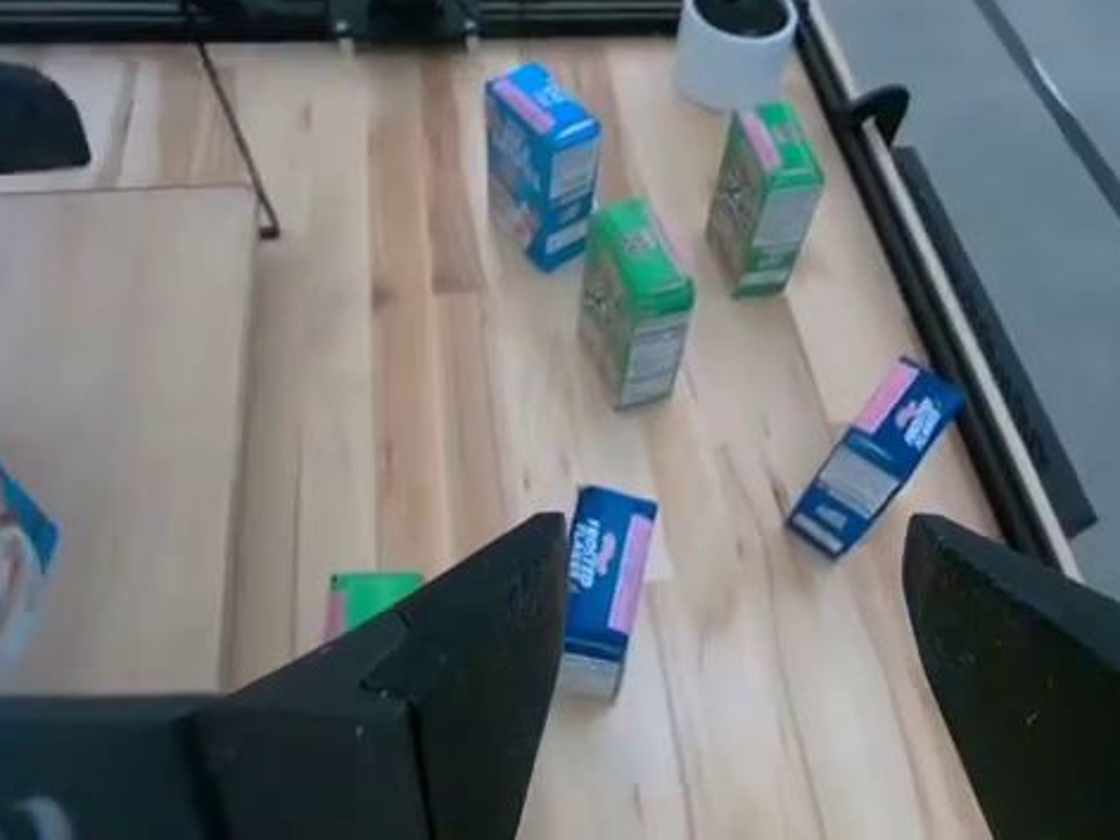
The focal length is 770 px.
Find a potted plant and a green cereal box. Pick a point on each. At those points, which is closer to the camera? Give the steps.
Potted plant: at (736, 34), depth ≈ 66.4 cm
Green cereal box: at (767, 191), depth ≈ 50.1 cm
Comparison: 50.1 < 66.4
Closer: green cereal box
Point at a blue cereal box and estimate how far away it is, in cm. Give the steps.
Location: (542, 126)
Opposite edges: (543, 67), (543, 269)
Size in pixels = 269 - 67 = 202 px
True size ≈ 13.9 cm
Depth = focal length · true size / size in pixels = 770 · 13.9 / 202 = 53.0 cm
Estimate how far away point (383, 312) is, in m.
0.55
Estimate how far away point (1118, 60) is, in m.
2.53
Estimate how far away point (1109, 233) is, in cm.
208.5
